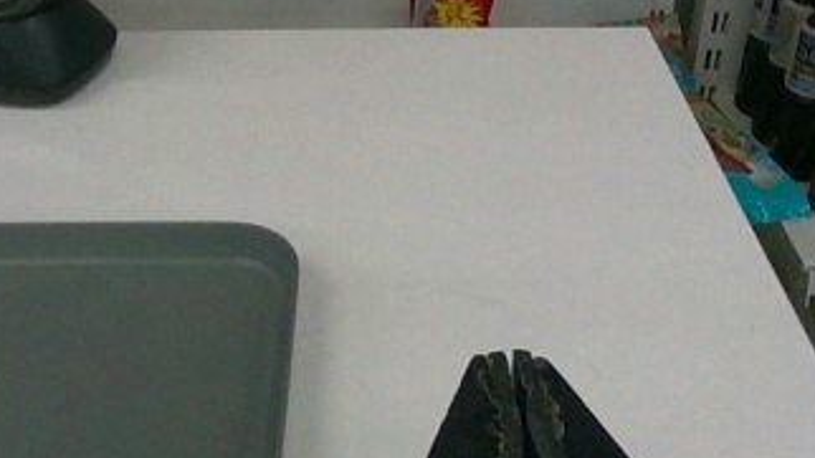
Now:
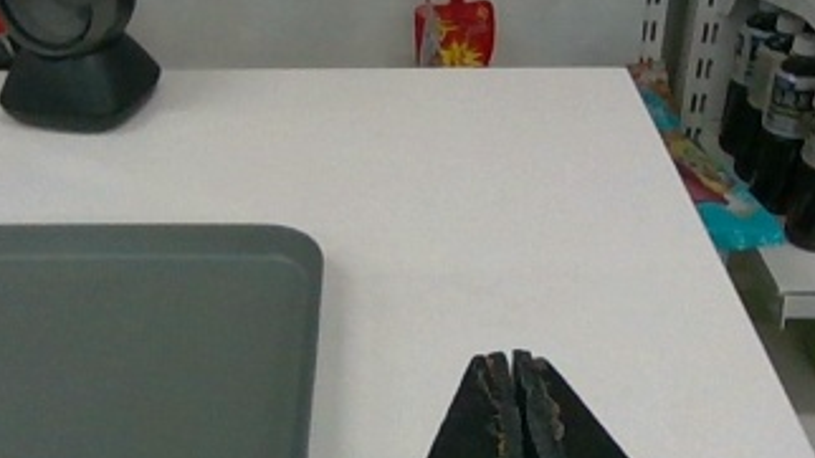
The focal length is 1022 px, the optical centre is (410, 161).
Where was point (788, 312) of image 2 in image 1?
[812, 289]
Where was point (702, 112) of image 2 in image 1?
[717, 69]
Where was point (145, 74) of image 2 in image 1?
[99, 37]
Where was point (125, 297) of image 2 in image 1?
[63, 311]
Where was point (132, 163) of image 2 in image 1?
[81, 143]
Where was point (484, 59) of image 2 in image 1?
[484, 13]
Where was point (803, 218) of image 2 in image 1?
out of view
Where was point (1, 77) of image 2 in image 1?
out of view
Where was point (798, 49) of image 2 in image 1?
out of view
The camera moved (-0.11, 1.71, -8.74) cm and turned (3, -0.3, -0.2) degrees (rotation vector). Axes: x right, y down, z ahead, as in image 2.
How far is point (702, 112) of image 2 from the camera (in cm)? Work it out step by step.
Same point in image 1: (717, 69)
Lens distortion: small
With the camera's turn undone = (717, 69) rotated by (-3, 0.3, 0.2) degrees = (722, 124)
Disparity in x = 722 - 702 = 20 px
Pixels from centre = 722 - 410 = 312 px
Depth = (focal length * move right - pixels from centre * move ahead) / disparity = (1022 * (-0.11) - 312 * (-8.74)) / 20 = (-112.42 - (-2726.88)) / 20 = 2614.46 / 20 = 130.7 cm
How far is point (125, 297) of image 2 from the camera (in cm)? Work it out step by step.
Same point in image 1: (63, 311)
Lens distortion: small
With the camera's turn undone = (63, 311) rotated by (-3, 0.3, 0.2) degrees = (65, 365)
Disparity in y = 365 - 297 = 68 px
Pixels from centre = 365 - 161 = 204 px
Depth = (focal length * move down - pixels from centre * move ahead) / disparity = (1022 * 1.71 - 204 * (-8.74)) / 68 = (1747.62 - (-1782.96)) / 68 = 3530.58 / 68 = 51.9 cm
